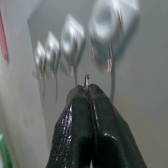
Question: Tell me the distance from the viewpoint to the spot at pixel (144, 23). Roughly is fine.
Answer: The camera is separated from the spot at pixel (144, 23) by 4 inches.

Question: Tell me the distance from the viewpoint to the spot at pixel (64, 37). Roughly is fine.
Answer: The camera is separated from the spot at pixel (64, 37) by 6 inches.

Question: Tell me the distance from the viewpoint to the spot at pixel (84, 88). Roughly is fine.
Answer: The camera is separated from the spot at pixel (84, 88) by 4 inches.

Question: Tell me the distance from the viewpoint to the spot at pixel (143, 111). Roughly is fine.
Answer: The camera is separated from the spot at pixel (143, 111) by 4 inches.

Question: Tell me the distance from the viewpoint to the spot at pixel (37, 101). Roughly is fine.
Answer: The camera is separated from the spot at pixel (37, 101) by 13 inches.

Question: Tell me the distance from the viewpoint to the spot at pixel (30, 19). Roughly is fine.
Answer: The camera is separated from the spot at pixel (30, 19) by 11 inches.

